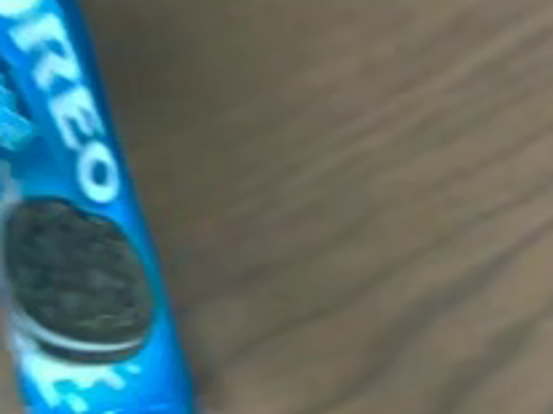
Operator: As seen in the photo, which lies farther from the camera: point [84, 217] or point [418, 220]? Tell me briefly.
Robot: Point [418, 220].
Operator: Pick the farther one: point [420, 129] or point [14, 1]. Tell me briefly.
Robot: Point [420, 129], it's more distant.
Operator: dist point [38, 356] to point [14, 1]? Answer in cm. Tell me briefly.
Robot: approx 9.7 centimetres
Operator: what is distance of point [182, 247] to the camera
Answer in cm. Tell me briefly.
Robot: Point [182, 247] sits about 26.5 centimetres away.
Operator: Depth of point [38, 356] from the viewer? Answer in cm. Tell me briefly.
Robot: Somewhere near 21.1 centimetres.
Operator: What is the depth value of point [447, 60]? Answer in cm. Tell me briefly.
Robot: About 30.3 centimetres from the camera.
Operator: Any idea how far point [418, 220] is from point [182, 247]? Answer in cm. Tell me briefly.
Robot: Straight line: 7.3 centimetres.
